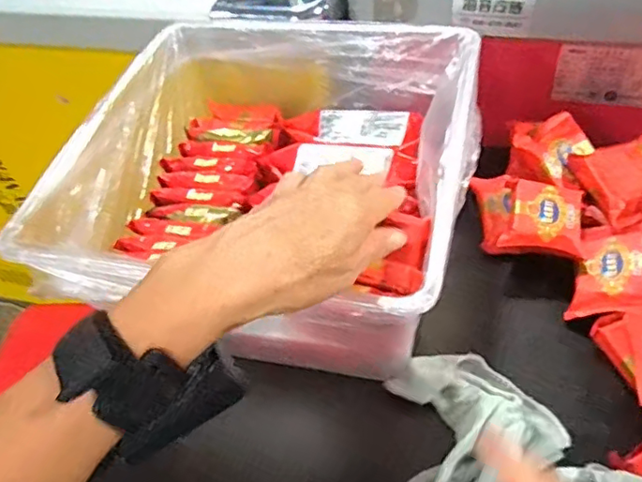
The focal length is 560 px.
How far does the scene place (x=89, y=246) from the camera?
453 mm

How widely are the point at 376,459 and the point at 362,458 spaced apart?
0.038 ft

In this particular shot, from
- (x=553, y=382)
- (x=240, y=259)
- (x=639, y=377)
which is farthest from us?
(x=553, y=382)

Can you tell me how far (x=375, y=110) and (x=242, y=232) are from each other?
32.4cm

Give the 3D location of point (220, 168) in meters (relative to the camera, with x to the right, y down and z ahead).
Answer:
(-0.091, -0.066, 0.523)

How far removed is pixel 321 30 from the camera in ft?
1.725

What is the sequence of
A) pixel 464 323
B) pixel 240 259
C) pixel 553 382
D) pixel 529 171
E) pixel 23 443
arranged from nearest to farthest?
pixel 23 443, pixel 240 259, pixel 553 382, pixel 464 323, pixel 529 171

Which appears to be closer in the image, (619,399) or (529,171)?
(619,399)

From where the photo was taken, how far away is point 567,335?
1.450ft

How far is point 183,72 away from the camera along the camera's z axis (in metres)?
0.573

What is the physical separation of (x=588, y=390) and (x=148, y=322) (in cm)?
33.9

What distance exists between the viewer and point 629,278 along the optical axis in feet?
1.392

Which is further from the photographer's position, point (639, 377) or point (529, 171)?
point (529, 171)

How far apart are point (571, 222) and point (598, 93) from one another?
0.172 metres

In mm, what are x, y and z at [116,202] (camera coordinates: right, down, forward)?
(-169, -32, 479)

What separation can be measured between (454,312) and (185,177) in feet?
0.885

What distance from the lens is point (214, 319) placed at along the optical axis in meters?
0.248

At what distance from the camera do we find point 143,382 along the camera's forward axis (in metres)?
0.240

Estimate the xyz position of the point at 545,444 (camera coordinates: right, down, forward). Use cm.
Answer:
(15.4, 13.9, 37.0)

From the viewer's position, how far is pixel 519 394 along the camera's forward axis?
0.403m

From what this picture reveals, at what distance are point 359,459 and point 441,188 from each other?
23.7 centimetres

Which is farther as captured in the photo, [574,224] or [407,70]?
[407,70]

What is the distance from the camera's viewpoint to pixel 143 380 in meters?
0.239
